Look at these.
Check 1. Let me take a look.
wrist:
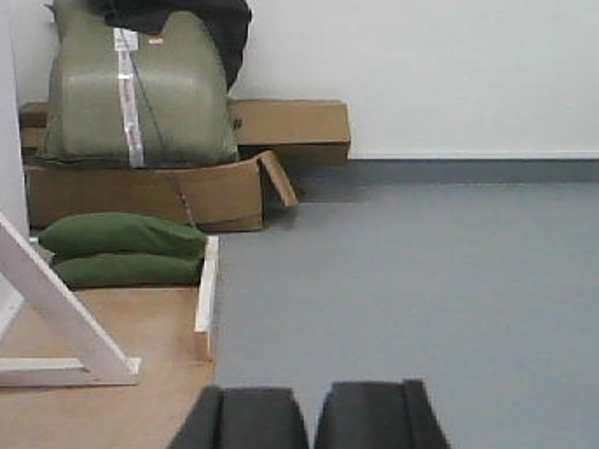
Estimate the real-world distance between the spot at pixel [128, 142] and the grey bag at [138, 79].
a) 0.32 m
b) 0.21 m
b
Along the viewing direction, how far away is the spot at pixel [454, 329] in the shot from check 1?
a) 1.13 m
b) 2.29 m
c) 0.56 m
b
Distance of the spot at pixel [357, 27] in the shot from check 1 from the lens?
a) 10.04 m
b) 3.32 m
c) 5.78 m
b
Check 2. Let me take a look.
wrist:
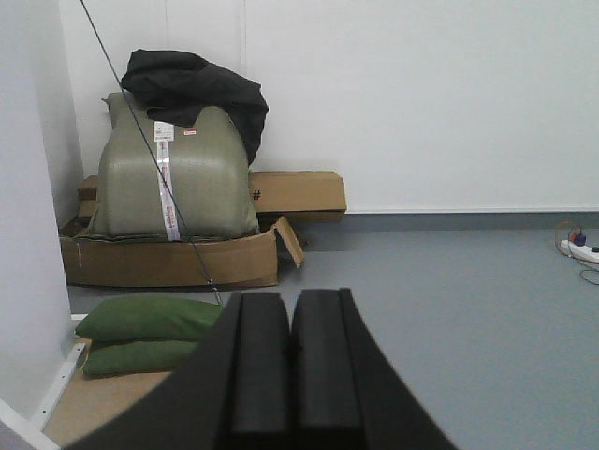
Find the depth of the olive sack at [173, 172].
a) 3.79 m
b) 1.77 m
b
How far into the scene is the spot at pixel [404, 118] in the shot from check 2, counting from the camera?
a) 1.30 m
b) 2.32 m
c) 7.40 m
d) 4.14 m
b
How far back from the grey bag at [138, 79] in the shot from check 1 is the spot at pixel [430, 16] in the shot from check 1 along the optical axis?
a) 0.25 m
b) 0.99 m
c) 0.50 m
c
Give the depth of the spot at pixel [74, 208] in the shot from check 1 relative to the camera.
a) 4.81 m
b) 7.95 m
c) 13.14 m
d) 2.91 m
d
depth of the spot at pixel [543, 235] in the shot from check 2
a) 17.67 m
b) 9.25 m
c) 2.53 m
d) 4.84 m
c
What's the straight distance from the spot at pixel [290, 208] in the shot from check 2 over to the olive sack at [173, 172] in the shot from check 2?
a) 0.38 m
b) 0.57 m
b
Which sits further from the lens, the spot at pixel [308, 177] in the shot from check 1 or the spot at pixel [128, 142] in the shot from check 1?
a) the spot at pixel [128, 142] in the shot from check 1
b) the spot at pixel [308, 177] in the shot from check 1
b
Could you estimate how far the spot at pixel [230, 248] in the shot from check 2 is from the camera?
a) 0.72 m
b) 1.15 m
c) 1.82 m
c
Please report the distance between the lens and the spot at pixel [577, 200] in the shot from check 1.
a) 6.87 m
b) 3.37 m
b
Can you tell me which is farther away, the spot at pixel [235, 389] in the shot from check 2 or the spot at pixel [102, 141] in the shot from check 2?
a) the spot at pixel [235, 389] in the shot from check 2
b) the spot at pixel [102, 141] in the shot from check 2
b
